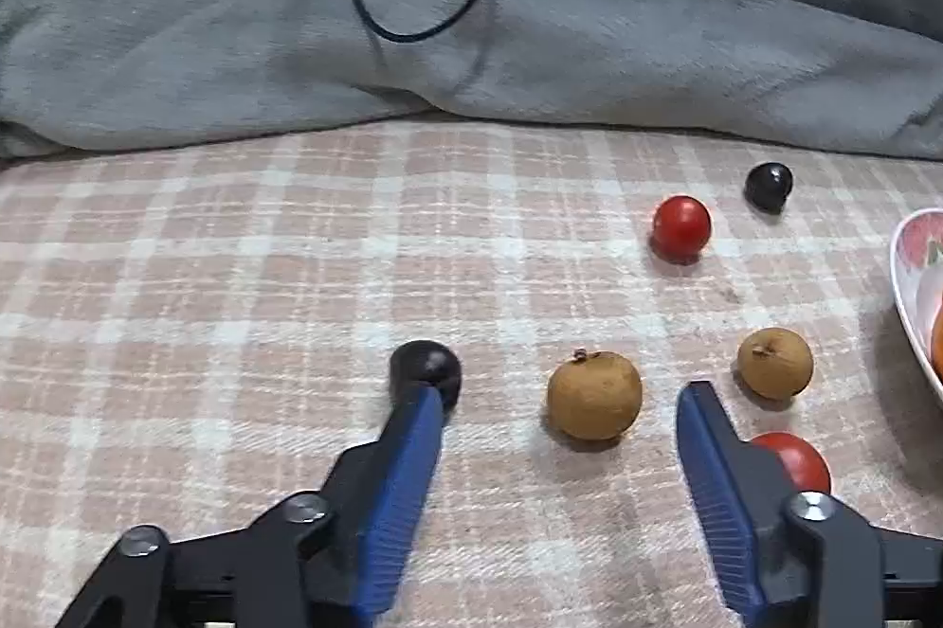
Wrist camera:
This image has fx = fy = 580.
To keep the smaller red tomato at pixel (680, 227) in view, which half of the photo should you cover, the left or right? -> left
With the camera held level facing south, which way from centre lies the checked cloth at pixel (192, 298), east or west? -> east
